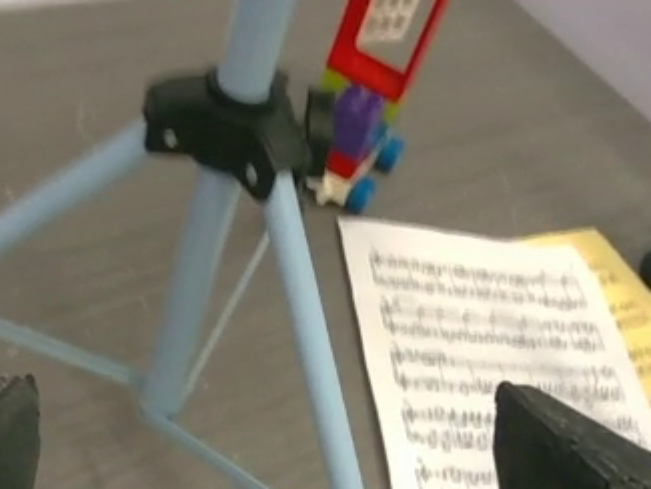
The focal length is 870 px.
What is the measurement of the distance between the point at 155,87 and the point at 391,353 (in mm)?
321

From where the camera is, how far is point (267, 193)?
1.004 ft

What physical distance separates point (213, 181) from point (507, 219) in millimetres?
439

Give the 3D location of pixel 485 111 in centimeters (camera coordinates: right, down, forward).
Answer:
(14.8, -12.3, 82.6)

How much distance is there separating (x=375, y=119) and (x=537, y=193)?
7.96 inches

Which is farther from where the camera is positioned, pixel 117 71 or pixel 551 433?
pixel 117 71

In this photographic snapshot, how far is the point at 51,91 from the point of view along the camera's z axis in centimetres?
66.7

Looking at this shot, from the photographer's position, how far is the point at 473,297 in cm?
64.3

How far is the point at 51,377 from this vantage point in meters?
0.493

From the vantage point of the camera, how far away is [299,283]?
0.319 metres

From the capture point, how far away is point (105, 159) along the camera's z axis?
315mm

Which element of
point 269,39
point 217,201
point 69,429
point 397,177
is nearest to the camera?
point 269,39

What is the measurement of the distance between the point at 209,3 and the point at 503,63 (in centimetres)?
30.1

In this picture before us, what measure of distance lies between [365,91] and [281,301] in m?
0.164

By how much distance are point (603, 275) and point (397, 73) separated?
0.756ft

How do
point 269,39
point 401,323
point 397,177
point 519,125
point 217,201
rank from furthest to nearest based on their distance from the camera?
point 519,125, point 397,177, point 401,323, point 217,201, point 269,39

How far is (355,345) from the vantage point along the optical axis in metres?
0.578

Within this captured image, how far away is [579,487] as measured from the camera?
4.22 inches

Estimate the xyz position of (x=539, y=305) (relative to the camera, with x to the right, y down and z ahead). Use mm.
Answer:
(159, 46, 657)

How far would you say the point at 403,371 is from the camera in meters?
0.574

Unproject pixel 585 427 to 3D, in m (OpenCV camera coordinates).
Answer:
(0.035, 0.025, 0.118)

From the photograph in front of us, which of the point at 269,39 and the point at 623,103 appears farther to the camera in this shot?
the point at 623,103

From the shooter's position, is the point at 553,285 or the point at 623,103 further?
the point at 623,103
